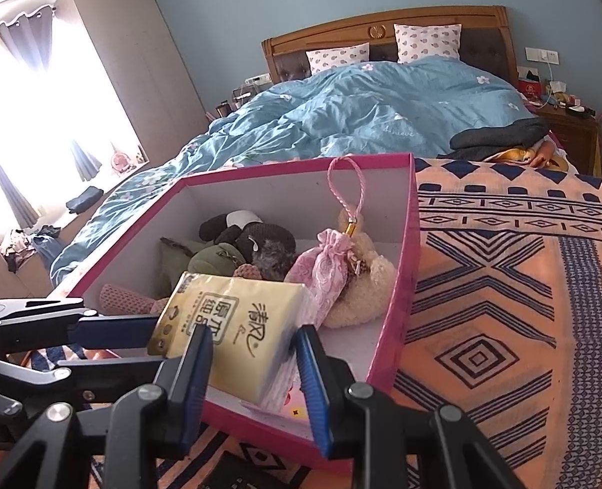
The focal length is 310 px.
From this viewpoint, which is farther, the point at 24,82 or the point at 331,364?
the point at 24,82

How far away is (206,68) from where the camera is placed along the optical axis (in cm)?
257.7

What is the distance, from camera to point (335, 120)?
1034mm

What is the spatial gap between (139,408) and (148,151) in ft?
9.32

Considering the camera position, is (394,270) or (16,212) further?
(16,212)

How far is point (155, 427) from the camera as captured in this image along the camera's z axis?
6.2cm

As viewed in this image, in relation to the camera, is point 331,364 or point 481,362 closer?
point 331,364

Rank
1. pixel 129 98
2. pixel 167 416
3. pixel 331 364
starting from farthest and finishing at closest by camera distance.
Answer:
pixel 129 98 → pixel 331 364 → pixel 167 416

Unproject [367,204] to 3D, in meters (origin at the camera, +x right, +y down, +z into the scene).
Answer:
(0.066, -0.039, 0.300)

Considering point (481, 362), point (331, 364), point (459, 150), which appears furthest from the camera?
point (459, 150)

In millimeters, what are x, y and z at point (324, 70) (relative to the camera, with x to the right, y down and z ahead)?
(187, -1117, 1764)

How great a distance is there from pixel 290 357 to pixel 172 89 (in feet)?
10.29

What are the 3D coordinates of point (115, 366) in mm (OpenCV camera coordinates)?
(-72, 49, 98)

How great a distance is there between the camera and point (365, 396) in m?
0.08

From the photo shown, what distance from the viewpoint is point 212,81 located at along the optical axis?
2659 mm

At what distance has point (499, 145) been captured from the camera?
0.56 metres

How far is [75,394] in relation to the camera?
83 mm

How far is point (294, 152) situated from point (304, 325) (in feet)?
2.79

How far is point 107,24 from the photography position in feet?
5.83

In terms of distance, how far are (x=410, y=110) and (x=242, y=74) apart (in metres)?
1.98

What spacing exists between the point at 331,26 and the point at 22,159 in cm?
253.0

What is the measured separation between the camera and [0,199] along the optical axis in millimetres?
1455

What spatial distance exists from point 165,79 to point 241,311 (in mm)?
3102
